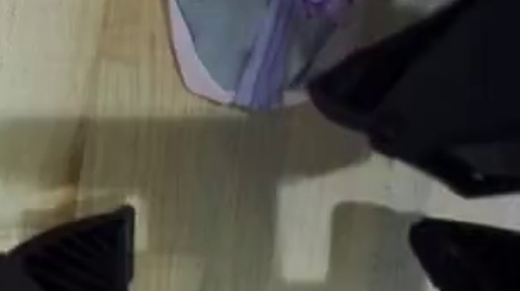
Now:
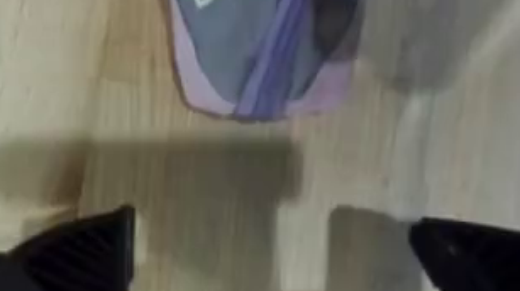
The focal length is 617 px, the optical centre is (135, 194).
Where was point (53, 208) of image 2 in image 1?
[52, 191]
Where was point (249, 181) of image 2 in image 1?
[250, 165]
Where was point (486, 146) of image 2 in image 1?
hidden
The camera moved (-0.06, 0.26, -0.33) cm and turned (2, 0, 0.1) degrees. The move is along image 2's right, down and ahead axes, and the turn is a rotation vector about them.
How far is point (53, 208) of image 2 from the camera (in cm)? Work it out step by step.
Same point in image 1: (52, 191)
Lens distortion: small
Corrected for the turn = (52, 191) rotated by (-2, 0, -0.1) degrees = (52, 213)
Disparity in y = 213 - 208 = 5 px, too small to triangulate
Depth ≈ 28.4 cm
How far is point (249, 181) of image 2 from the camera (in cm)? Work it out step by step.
Same point in image 1: (250, 165)
Lens distortion: small
Corrected for the turn = (250, 165) rotated by (-2, 0, -0.1) degrees = (250, 186)
Disparity in y = 186 - 181 = 5 px, too small to triangulate
Depth ≈ 28.5 cm
